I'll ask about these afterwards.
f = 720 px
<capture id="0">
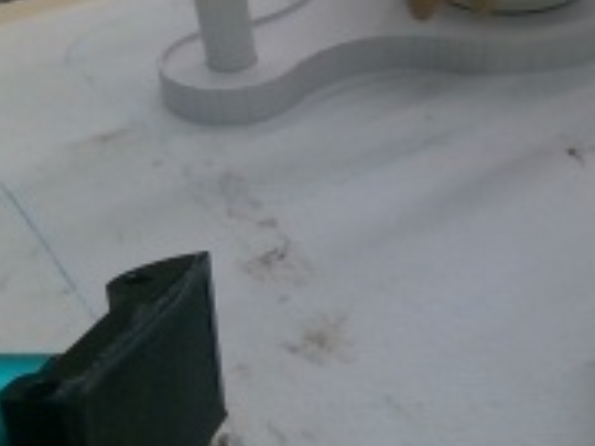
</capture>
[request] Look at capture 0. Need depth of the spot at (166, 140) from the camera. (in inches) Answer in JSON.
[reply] {"estimate_in": 11.4}
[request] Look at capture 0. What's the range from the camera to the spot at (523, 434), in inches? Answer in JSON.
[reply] {"estimate_in": 6.6}
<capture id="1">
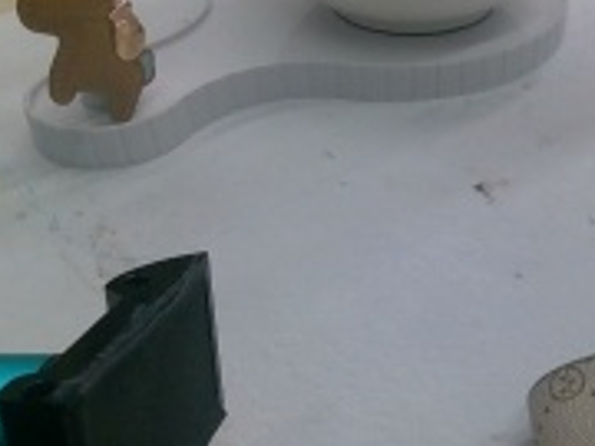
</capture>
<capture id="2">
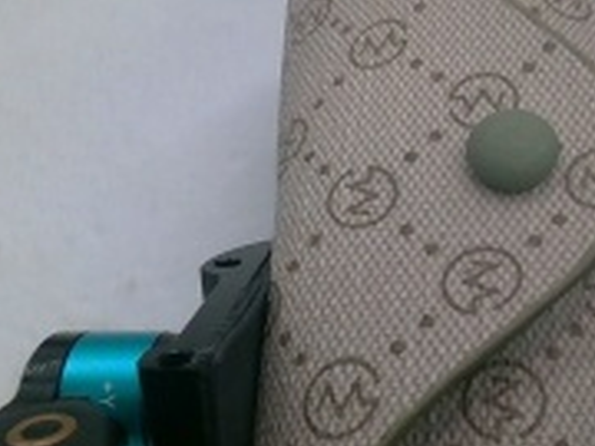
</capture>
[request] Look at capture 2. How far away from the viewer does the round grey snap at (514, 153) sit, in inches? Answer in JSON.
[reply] {"estimate_in": 3.0}
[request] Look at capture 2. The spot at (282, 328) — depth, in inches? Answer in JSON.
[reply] {"estimate_in": 3.2}
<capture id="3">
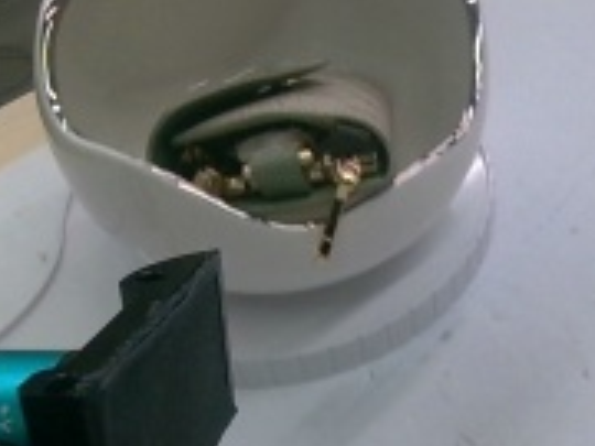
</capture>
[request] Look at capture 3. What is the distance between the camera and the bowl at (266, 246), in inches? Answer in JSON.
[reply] {"estimate_in": 7.8}
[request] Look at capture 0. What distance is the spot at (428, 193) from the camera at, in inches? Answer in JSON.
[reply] {"estimate_in": 9.8}
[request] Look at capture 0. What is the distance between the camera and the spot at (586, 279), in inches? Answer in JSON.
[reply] {"estimate_in": 8.2}
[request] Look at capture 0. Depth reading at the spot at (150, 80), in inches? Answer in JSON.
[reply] {"estimate_in": 12.9}
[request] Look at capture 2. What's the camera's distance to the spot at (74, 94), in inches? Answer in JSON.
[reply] {"estimate_in": 6.7}
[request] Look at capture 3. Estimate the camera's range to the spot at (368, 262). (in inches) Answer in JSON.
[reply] {"estimate_in": 8.7}
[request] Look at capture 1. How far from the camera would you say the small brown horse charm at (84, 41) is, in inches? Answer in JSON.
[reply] {"estimate_in": 9.7}
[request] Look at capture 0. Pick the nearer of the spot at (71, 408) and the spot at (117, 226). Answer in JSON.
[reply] {"estimate": "spot at (71, 408)"}
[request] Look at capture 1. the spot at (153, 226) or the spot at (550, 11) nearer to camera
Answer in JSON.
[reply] {"estimate": "spot at (153, 226)"}
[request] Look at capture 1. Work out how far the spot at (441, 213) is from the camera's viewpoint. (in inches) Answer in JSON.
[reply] {"estimate_in": 9.3}
